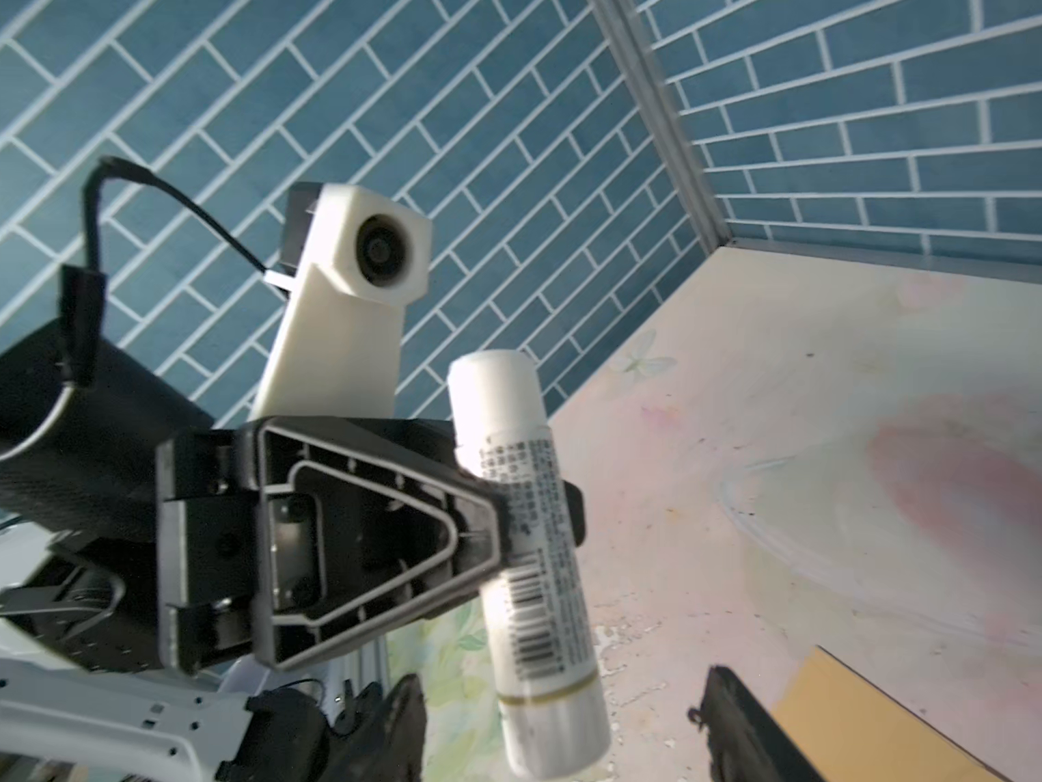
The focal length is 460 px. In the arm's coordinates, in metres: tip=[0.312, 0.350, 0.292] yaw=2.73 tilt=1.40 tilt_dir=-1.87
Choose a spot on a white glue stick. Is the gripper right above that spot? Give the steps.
White glue stick: pixel (530, 541)
Going straight down, the gripper lands at: (586, 717)
Gap right in the picture ≈ 0.003 m
Gap up in the picture ≈ 0.025 m
Picture right, in the arm's axes = (cos(yaw), sin(yaw)) = (cos(2.73), sin(2.73)) = (-0.916, 0.400)
Picture up, in the arm's axes = (-sin(yaw), cos(yaw)) = (-0.400, -0.916)
Move = gap right × picture right + gap up × picture up = 0.003 × (-0.916, 0.400) + 0.025 × (-0.400, -0.916) = (-0.013, -0.022) m
Goal = tip + move = (0.312, 0.350) + (-0.013, -0.022) = (0.299, 0.328) m
Length of the move = √((-0.013)² + (-0.022)²) = 0.026 m
Lined up (within 0.02 m)? 0.026 ≥ 0.02, so no
